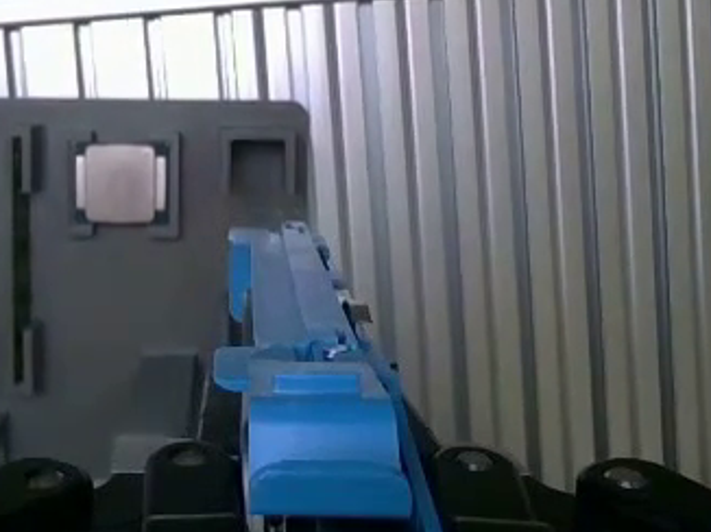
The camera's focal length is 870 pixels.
(1) open gripper how much for the little silver chip (cm)? Just the number.
Solution: 5.0
(2) In the actual world, the little silver chip at (121,184) is how far from the grey holder at (5,325) (cm)? Just the number.
Solution: 10.4
